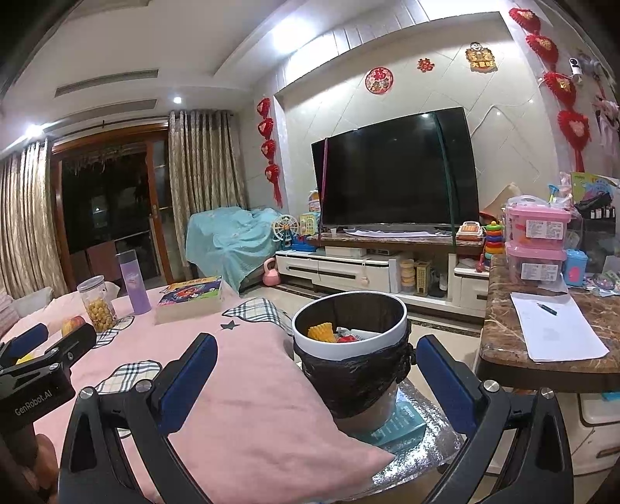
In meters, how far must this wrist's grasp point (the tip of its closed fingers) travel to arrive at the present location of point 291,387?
0.20

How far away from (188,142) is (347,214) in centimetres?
216.9

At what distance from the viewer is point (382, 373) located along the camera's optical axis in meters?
0.32

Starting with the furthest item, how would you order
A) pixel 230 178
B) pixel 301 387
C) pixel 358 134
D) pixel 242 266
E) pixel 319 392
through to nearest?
pixel 230 178 > pixel 242 266 > pixel 358 134 > pixel 319 392 > pixel 301 387

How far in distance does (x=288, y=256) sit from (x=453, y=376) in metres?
2.00

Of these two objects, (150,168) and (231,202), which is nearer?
(150,168)

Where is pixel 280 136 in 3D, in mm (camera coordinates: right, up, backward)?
(-354, 1313, -2142)

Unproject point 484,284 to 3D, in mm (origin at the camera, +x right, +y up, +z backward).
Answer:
(827, -90, -957)

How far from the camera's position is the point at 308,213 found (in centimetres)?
204.1

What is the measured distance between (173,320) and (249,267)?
157.3 cm

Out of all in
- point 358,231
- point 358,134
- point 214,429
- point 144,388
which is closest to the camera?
point 144,388

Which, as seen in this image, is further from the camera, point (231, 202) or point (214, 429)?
point (231, 202)

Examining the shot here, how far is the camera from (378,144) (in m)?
1.36

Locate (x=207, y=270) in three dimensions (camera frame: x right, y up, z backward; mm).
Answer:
(-1055, -36, -2160)

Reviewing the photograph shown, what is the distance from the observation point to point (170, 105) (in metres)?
1.91

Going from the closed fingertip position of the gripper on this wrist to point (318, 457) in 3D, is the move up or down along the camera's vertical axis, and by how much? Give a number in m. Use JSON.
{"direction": "down", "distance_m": 0.149}

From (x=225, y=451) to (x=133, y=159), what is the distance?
12.367 ft

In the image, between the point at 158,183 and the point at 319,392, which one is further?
the point at 158,183

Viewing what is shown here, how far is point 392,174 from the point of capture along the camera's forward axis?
1.36 metres

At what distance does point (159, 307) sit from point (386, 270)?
121.8cm

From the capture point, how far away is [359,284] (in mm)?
1567

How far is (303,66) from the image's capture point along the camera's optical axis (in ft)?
5.41

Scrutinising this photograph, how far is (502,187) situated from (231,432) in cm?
158.0

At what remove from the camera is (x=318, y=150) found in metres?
1.71

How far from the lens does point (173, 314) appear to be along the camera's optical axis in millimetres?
509

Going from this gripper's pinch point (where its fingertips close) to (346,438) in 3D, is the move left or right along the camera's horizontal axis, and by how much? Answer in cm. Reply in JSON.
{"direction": "right", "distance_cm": 3.2}

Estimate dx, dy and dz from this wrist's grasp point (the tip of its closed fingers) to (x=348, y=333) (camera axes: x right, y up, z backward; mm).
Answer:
(61, -90, -308)
